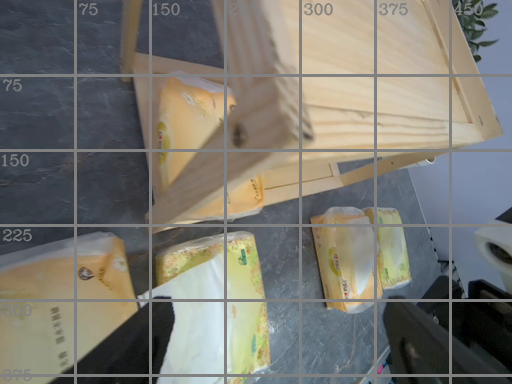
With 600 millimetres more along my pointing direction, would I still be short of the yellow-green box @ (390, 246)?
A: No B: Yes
A
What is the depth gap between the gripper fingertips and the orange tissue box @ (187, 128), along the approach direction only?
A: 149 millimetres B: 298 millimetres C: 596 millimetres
A
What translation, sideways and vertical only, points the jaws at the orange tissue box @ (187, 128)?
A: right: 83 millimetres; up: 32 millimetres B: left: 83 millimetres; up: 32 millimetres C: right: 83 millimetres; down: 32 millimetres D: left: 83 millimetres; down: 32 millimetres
B
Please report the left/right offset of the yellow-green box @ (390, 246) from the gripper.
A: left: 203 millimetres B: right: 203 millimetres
B
